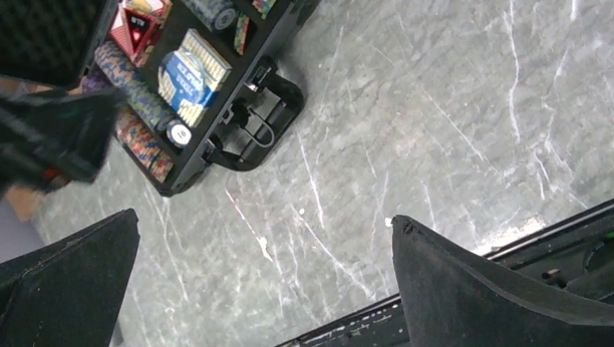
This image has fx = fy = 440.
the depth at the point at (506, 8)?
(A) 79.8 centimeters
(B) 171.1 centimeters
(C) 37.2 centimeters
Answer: (C)
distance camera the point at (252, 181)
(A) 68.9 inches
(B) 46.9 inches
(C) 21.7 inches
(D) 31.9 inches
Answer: (C)
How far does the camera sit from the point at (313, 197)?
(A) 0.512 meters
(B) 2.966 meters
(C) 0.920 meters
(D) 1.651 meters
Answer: (A)
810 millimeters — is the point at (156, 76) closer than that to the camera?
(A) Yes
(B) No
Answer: (A)
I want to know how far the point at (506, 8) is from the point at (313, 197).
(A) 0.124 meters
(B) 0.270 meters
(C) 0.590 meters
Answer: (B)
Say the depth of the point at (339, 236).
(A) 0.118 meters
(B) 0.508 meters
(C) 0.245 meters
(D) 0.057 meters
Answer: (B)
